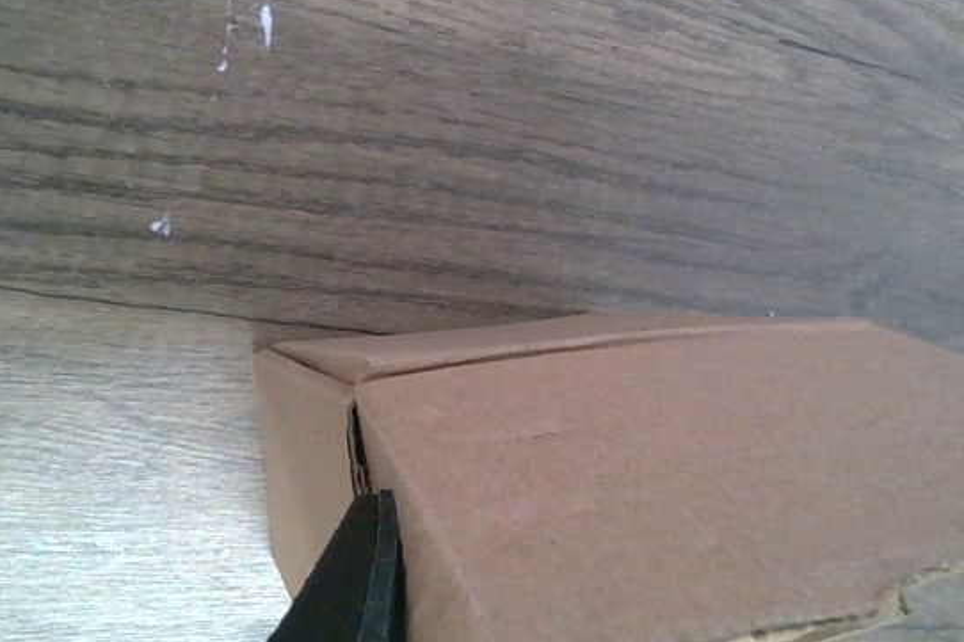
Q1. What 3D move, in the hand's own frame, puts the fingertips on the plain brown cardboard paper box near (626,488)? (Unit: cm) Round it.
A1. Right 3cm; up 1cm; back 0cm

